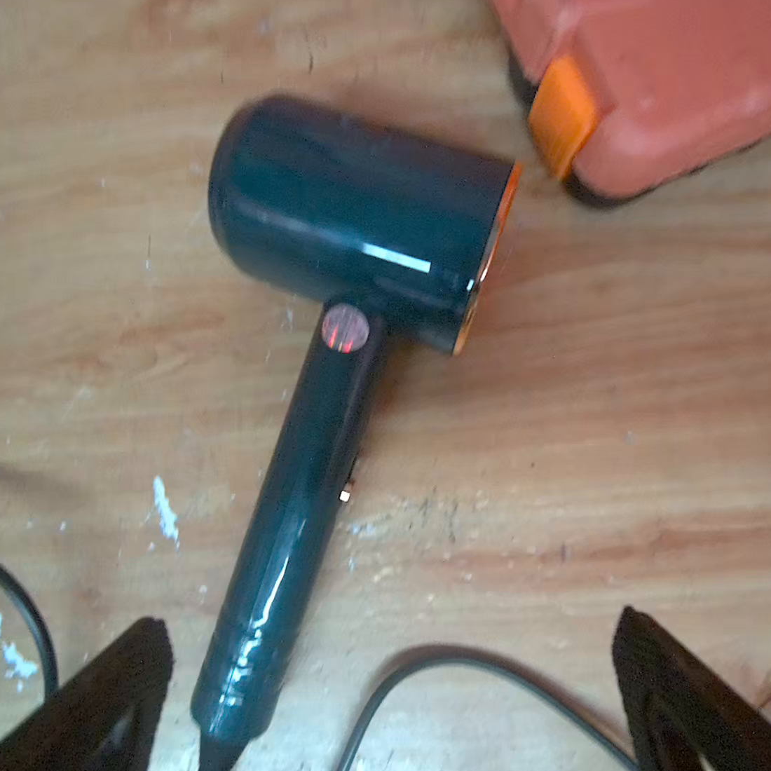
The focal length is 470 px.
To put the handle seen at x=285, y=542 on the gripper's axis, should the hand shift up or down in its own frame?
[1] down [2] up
1
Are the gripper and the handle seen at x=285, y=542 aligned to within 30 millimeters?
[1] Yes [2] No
2
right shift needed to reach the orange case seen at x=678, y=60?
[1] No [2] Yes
2
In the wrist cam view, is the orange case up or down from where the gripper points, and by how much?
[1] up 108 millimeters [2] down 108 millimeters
1
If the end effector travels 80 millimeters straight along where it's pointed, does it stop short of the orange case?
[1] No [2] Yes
2
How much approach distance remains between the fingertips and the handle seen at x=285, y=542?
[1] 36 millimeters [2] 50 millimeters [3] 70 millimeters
3
